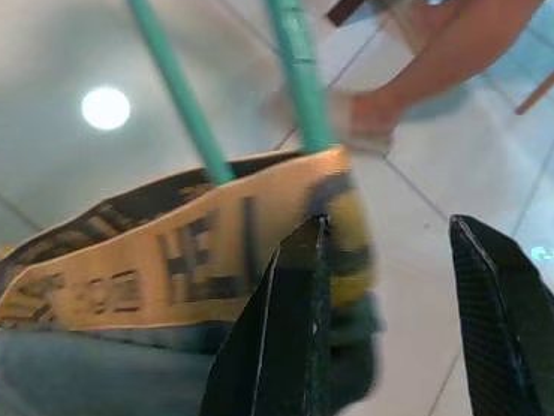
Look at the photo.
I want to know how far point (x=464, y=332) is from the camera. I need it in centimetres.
9.9

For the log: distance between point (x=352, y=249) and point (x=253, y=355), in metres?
0.035

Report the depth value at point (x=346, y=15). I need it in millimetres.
1141

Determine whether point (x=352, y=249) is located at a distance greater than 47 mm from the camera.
yes

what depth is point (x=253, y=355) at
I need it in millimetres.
80

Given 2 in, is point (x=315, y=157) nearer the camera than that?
no

